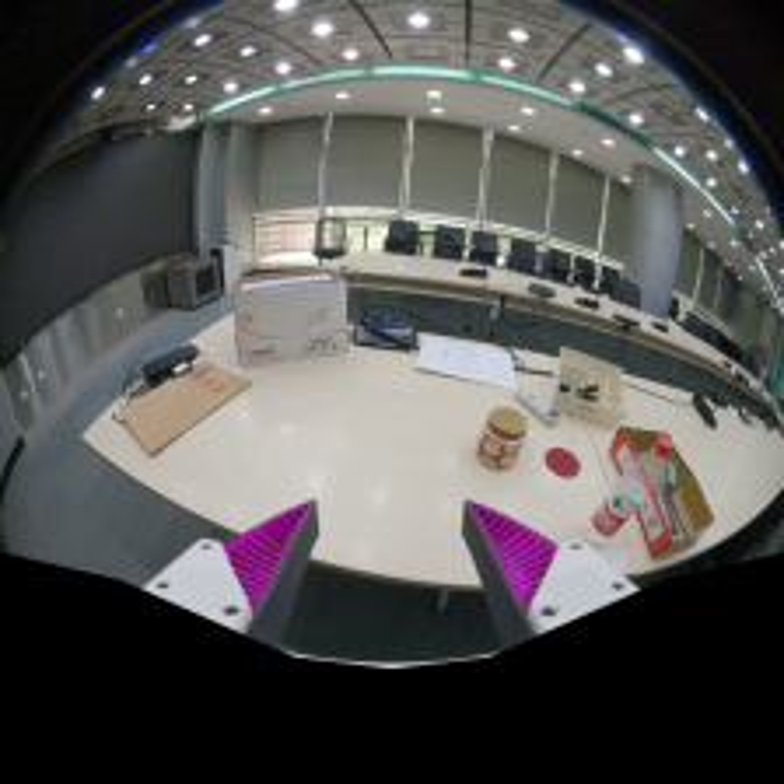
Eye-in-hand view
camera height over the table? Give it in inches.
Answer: The camera is at 16.7 inches.
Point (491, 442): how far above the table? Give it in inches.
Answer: It's 2.3 inches up.
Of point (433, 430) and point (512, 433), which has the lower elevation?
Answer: Point (433, 430) is lower.
